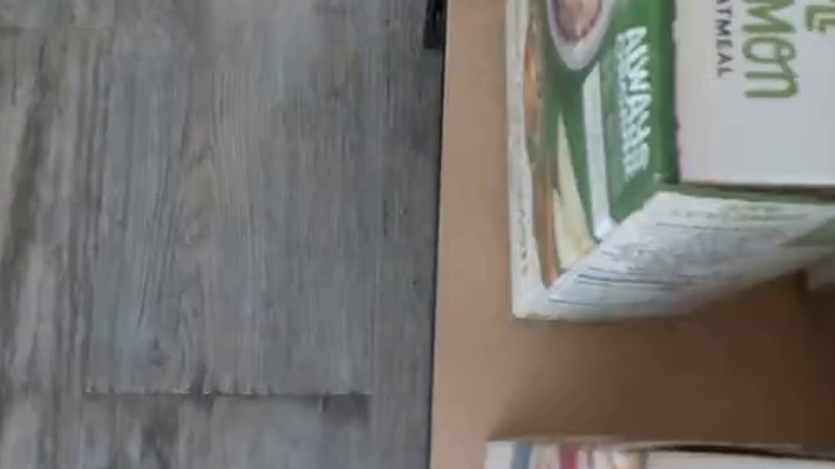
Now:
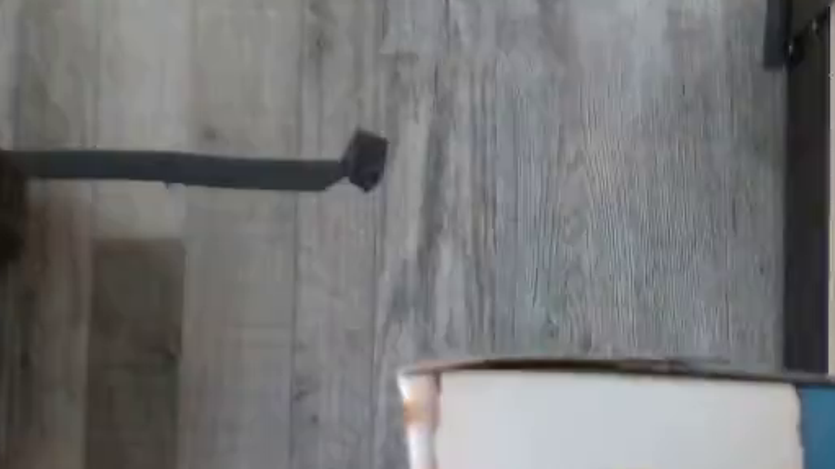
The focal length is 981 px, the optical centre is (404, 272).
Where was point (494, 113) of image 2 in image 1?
[107, 96]
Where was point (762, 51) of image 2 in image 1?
[423, 30]
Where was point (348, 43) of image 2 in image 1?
out of view
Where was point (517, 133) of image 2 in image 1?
[133, 119]
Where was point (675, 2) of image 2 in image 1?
out of view
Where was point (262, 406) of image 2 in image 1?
out of view
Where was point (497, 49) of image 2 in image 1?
[116, 23]
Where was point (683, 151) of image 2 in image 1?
[329, 143]
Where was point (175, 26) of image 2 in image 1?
out of view
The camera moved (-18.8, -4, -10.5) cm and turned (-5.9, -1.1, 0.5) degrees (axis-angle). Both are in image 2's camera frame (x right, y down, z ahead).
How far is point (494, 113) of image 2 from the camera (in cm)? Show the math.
In image 1: (107, 96)
Lens distortion: small
Without the rotation = (107, 96) rotated by (5.9, 1.1, -0.5) degrees = (119, -7)
Disparity in x = 119 − 494 = -375 px
Pixels from centre = 119 − 404 = -285 px
Depth = (focal length × move right − pixels from centre × move ahead) / disparity = (981 × (-18.8) − (-285) × (-10.5)) / (-375) = (-18442.8 − 2992.5) / (-375) = -21435.3 / (-375) = 57.2 cm
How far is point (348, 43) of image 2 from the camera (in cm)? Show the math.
In image 1: out of view, so can't triangulate
Depth ≈ 58.7 cm
